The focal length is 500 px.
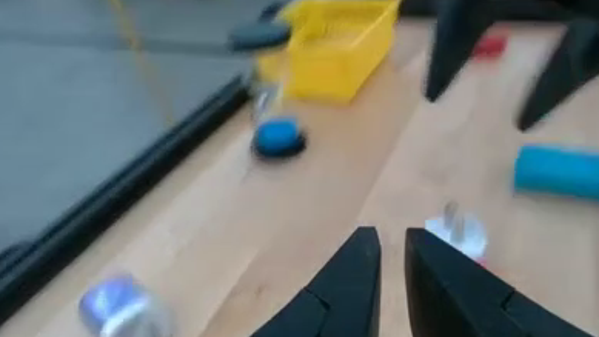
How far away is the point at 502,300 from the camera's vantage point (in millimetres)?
70

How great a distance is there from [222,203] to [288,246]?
7.0cm

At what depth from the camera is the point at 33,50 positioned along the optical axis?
3.38 metres

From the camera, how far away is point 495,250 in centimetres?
28.1

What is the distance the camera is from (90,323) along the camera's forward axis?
252mm

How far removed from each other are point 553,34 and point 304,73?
0.948 feet

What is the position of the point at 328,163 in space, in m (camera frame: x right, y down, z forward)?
(0.023, -0.004, 0.379)

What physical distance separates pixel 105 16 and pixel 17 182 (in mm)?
2201

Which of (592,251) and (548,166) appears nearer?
(592,251)

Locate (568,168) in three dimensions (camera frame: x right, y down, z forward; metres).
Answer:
(0.173, 0.000, 0.305)

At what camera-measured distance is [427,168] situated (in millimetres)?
355

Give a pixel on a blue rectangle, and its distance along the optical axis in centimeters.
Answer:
[565, 173], 30.3 centimeters

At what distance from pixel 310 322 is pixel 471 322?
2.1 cm

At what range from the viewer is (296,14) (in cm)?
53.2

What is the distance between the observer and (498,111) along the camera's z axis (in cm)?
40.6

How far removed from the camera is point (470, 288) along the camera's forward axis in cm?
7.4

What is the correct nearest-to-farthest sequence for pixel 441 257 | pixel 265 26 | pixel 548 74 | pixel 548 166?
pixel 441 257
pixel 548 74
pixel 548 166
pixel 265 26

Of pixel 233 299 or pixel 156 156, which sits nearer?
pixel 233 299
